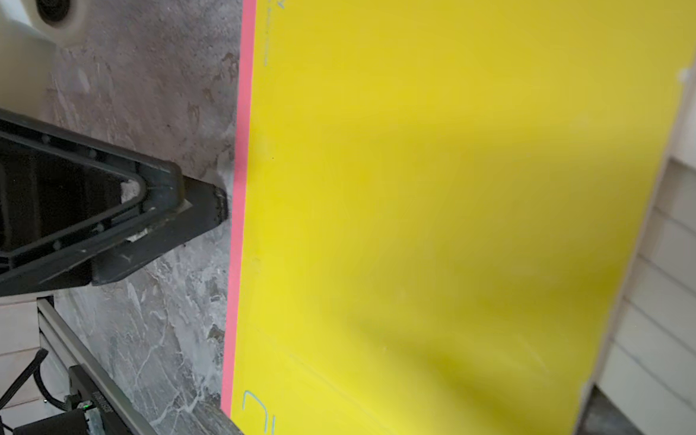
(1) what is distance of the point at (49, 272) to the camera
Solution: Roughly 14.7cm.
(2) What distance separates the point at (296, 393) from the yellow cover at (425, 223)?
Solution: Roughly 9.6cm.
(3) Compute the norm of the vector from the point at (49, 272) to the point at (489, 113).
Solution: Roughly 15.8cm.
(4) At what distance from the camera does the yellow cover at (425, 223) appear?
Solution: Roughly 11.9cm.
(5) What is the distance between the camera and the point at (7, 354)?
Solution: Roughly 55.3cm.
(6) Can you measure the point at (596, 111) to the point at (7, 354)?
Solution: Roughly 73.6cm.
